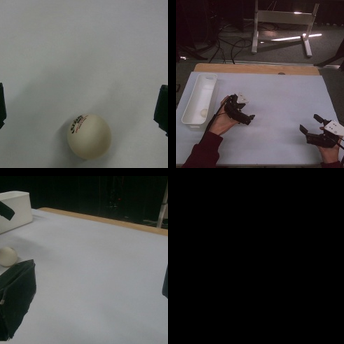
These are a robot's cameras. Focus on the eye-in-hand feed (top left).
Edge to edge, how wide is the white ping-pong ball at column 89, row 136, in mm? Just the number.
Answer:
38
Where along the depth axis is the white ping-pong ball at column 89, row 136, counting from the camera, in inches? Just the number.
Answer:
4.9
